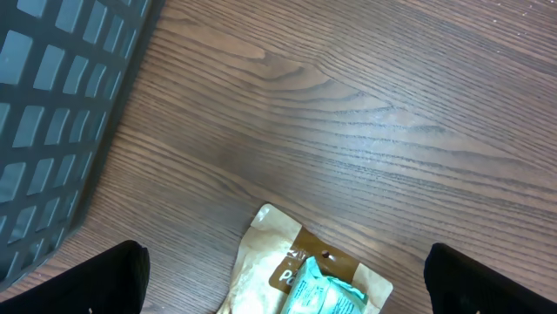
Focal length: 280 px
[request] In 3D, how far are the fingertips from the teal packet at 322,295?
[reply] about 0.180 m
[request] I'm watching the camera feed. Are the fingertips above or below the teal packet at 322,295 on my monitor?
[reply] above
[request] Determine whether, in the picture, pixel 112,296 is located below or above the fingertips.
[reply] below
